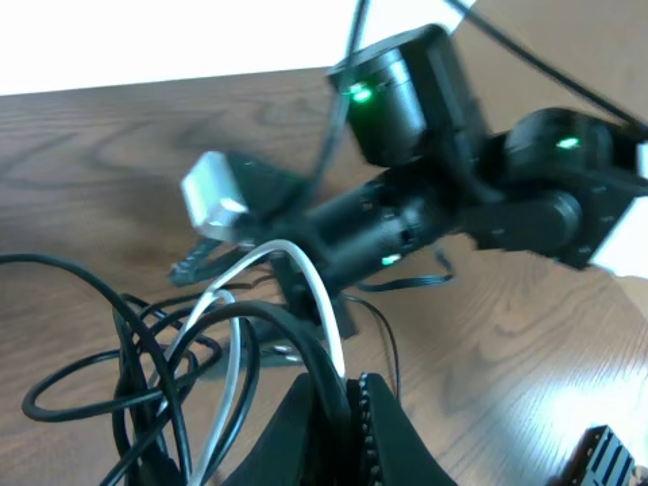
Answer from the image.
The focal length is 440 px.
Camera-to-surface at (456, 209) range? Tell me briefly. That's 25.8 cm.
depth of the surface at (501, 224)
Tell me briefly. Its depth is about 23.1 cm.
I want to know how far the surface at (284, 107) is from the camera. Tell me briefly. Roughly 68.6 cm.
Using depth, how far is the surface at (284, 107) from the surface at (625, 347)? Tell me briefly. I'd say 74.2 cm.
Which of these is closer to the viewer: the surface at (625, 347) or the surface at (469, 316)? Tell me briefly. The surface at (469, 316), I think.
